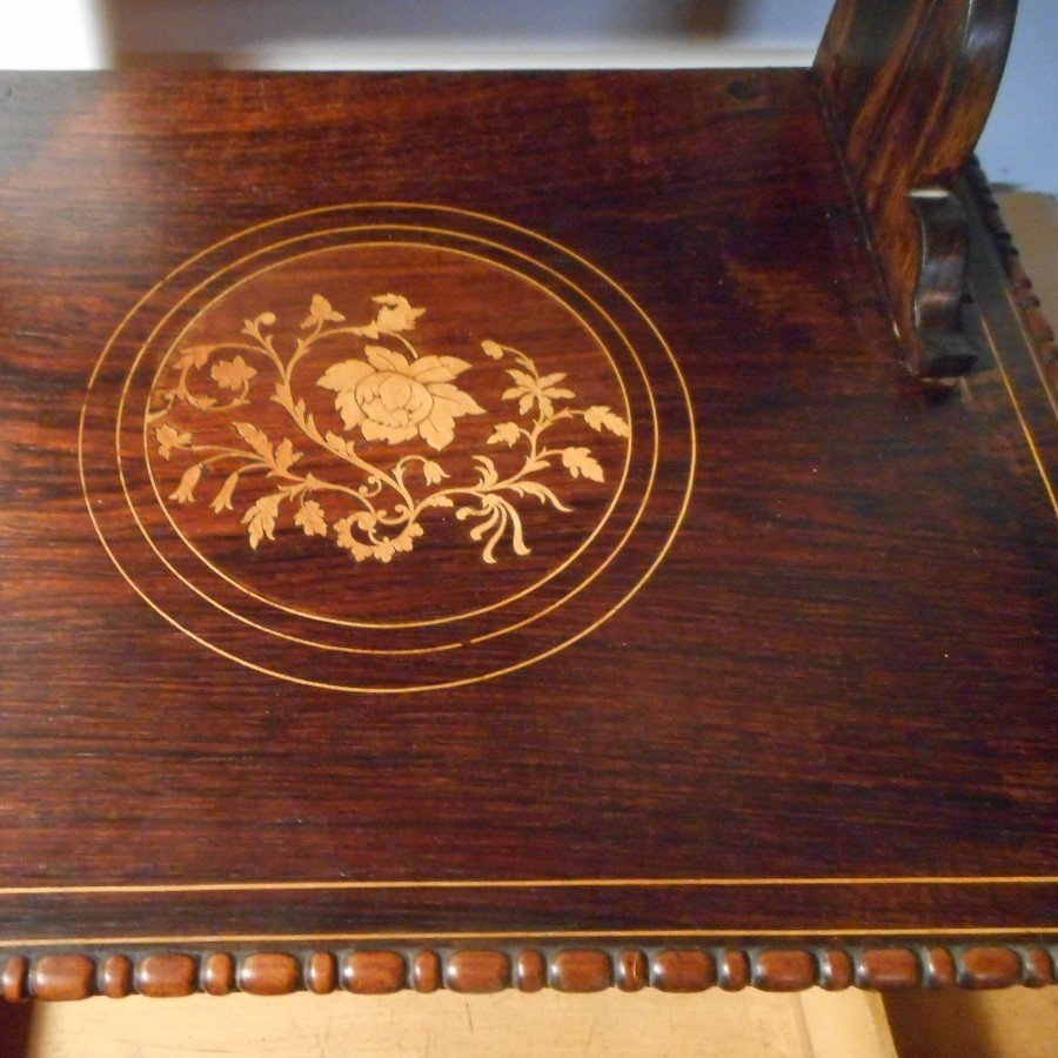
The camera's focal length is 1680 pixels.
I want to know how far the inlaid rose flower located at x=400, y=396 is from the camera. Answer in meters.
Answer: Roughly 0.610 meters.
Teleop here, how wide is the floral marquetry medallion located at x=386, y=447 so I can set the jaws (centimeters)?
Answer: Roughly 21.8 centimeters.
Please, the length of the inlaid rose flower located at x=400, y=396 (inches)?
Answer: Roughly 2.4 inches.
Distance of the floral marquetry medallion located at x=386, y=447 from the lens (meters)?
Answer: Roughly 0.599 meters.
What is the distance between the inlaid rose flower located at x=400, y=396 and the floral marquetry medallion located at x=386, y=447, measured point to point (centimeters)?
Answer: Roughly 2.3 centimeters.
